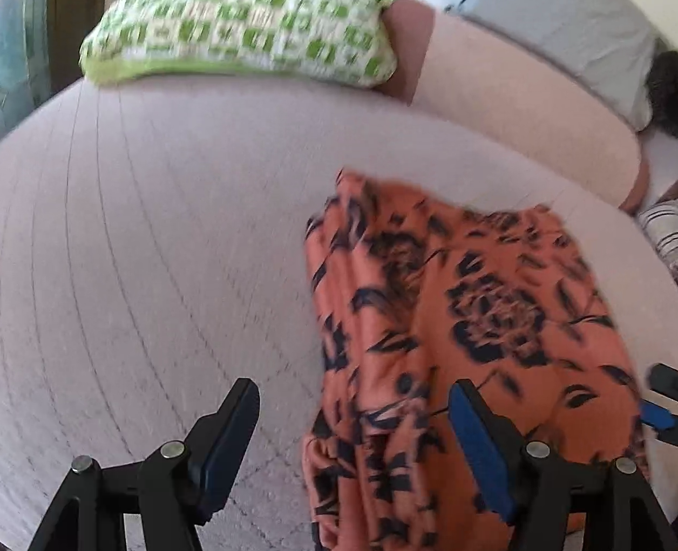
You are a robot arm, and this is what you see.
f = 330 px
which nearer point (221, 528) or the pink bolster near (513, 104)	Point (221, 528)
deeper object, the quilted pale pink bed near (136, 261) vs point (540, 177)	Point (540, 177)
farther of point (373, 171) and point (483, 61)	Point (483, 61)
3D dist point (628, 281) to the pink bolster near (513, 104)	35.6 cm
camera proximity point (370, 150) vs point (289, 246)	Point (289, 246)
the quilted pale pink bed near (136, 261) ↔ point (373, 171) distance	23.6 cm
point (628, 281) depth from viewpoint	37.2 cm
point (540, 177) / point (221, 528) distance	60.0 cm
